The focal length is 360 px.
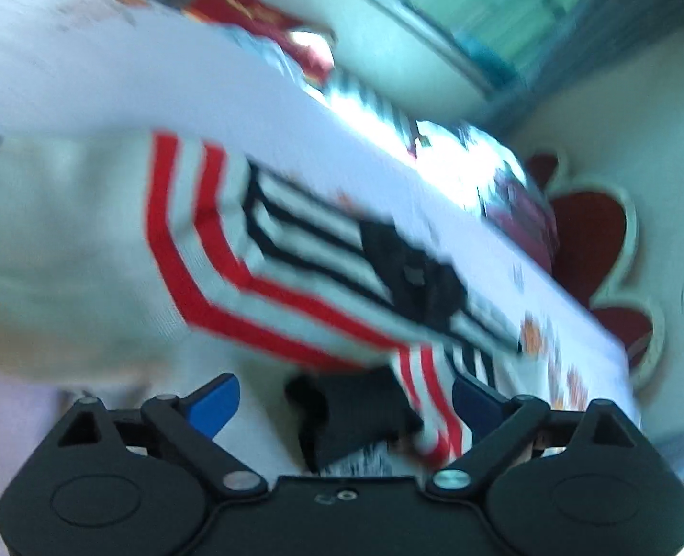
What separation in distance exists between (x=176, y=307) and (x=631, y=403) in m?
1.115

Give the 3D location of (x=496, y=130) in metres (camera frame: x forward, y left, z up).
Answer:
(1.693, -0.834, 0.814)

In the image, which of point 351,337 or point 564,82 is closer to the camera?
point 351,337

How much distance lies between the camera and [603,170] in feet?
4.540

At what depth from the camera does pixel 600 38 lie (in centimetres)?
116.4

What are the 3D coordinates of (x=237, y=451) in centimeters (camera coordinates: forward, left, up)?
(16.3, 5.5, -8.9)

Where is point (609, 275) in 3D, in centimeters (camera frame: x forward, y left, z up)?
(113.9, -107.1, 2.4)

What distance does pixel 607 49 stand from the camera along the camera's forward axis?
3.935 ft

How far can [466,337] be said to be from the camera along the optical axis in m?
0.353

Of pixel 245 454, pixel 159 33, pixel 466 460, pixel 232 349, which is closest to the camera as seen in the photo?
pixel 466 460

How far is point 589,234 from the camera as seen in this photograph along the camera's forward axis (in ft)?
4.217

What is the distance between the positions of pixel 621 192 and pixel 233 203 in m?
1.657

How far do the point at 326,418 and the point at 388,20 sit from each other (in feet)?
5.937

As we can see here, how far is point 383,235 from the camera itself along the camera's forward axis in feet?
1.150

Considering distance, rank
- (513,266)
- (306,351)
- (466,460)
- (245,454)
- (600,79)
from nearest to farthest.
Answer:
(466,460) → (245,454) → (306,351) → (513,266) → (600,79)

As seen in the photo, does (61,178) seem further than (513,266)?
No

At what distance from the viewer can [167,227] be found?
0.652 ft

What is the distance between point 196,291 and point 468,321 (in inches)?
11.49

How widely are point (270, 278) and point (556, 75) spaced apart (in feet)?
6.424

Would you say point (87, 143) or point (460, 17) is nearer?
point (87, 143)

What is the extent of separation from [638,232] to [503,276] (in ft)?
3.757

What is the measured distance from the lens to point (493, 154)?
3.772 feet

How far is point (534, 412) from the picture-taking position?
0.268 ft
